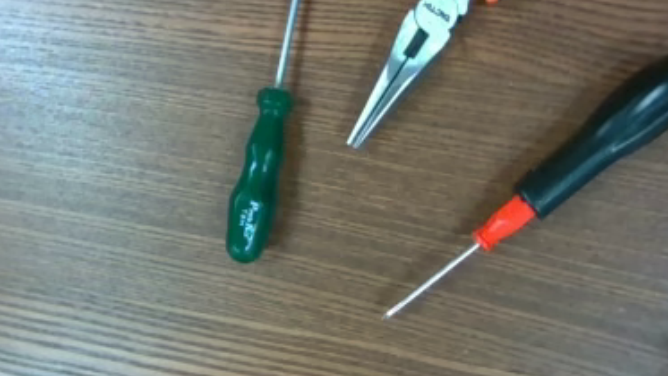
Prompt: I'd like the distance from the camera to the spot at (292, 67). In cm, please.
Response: 25.4 cm, roughly.

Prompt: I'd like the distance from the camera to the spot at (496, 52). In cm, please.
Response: 24.6 cm, roughly.

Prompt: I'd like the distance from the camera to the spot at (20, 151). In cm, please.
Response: 26.6 cm, roughly.

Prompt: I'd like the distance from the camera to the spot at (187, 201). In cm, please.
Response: 25.9 cm, roughly.

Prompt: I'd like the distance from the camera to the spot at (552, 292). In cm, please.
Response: 24.5 cm, roughly.

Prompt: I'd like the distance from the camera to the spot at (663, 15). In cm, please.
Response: 24.0 cm, roughly.

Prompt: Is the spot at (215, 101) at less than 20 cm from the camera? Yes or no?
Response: no

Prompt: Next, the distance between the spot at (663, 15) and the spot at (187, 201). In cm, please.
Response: It's about 20.6 cm.

